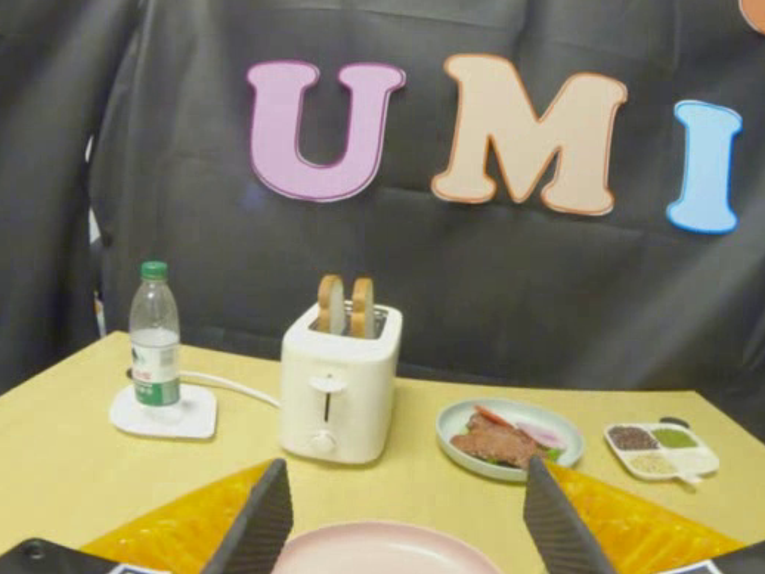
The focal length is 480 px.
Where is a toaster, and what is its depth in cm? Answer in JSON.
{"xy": [335, 366], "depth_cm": 49.4}
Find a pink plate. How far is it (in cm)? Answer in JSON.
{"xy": [375, 555], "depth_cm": 36.8}
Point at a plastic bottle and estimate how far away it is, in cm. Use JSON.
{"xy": [152, 307], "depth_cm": 49.6}
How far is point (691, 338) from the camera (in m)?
0.891
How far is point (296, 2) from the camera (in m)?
0.783
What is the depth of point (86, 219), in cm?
87.3
